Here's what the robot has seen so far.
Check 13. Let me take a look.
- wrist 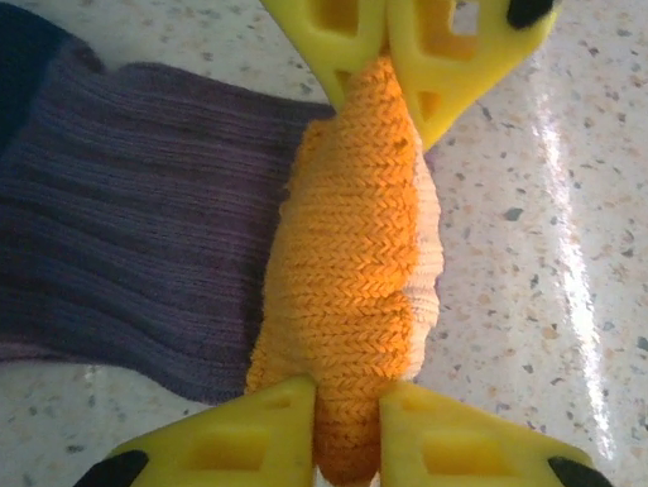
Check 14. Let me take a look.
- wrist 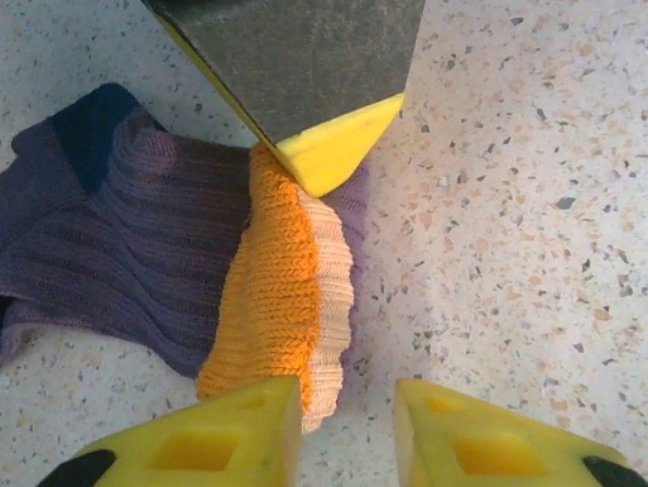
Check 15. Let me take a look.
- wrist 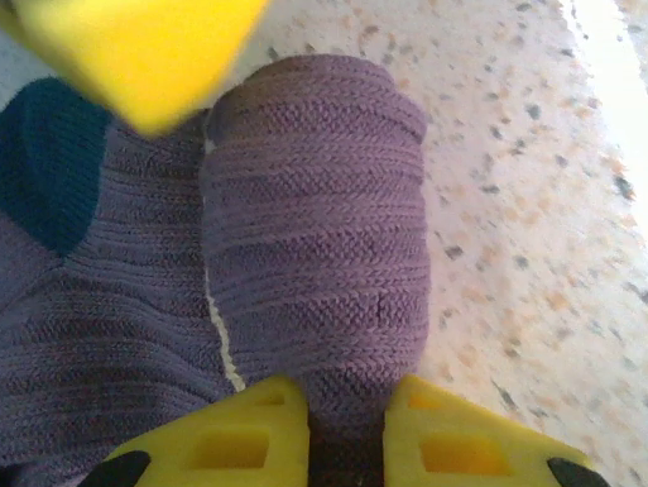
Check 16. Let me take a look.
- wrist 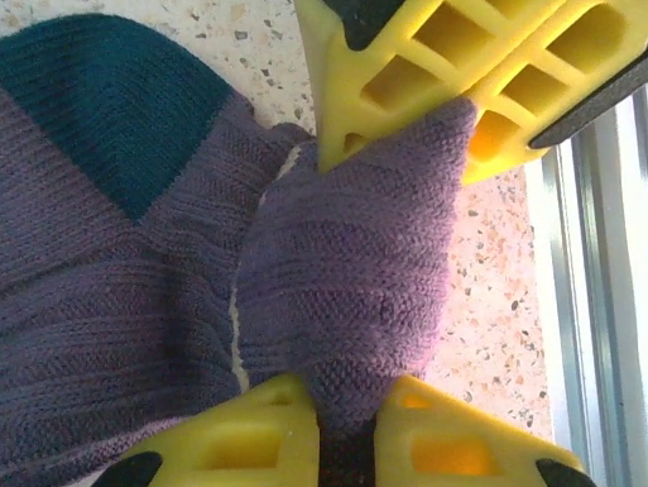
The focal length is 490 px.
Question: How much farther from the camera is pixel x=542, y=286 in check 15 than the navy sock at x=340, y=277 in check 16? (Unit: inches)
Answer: 1.0

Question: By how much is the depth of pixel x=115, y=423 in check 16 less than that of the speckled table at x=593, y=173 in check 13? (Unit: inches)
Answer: 1.2

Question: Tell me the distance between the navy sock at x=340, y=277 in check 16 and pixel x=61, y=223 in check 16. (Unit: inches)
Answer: 2.5

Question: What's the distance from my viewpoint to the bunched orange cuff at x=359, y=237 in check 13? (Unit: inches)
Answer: 3.3

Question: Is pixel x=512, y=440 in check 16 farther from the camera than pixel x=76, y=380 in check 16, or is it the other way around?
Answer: pixel x=76, y=380 in check 16

